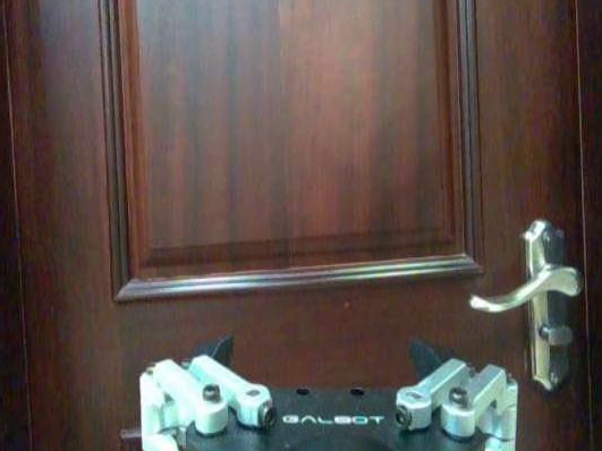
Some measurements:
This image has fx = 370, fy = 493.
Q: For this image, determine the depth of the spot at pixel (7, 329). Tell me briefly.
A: Looks like 427 mm.
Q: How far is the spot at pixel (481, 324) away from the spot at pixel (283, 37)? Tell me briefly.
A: Looks like 343 mm.
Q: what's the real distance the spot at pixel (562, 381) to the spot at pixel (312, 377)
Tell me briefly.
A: ~286 mm
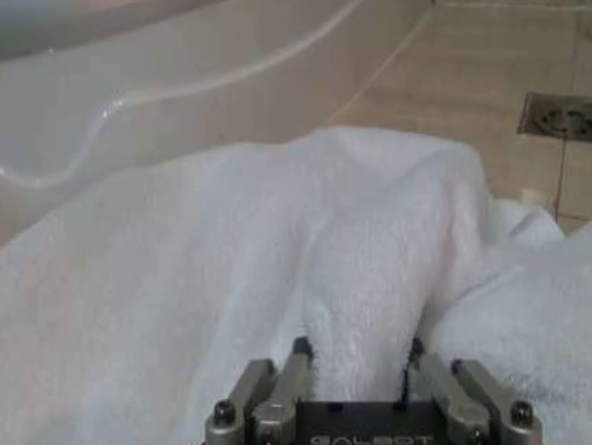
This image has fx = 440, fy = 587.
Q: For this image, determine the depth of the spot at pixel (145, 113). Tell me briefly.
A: Looks like 413 mm.
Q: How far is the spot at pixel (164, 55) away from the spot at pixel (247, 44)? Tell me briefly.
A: Looks like 89 mm.
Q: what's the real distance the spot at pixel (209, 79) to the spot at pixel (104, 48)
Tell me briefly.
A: ~94 mm
